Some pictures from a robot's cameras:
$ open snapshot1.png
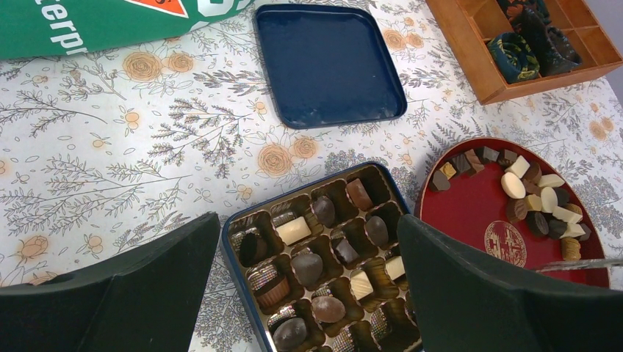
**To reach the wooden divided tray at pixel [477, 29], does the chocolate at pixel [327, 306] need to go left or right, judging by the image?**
right

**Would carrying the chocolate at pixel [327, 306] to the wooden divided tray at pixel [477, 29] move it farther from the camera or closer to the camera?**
farther

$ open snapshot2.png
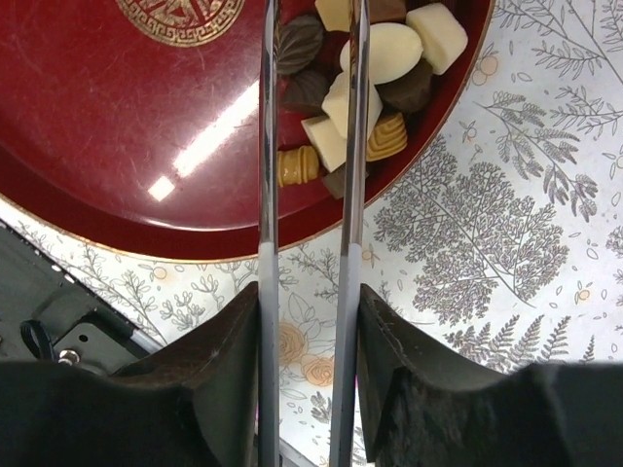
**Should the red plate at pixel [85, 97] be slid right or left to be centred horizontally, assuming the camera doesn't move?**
right

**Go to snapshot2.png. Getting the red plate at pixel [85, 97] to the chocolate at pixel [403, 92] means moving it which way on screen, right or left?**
right

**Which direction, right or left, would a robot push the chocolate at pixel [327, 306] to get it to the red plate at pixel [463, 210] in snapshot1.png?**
right

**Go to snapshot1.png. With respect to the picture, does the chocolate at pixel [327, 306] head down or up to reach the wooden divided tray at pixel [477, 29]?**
up

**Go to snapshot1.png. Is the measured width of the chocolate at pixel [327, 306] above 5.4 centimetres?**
No.

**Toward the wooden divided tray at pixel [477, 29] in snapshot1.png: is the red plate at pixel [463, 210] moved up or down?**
up

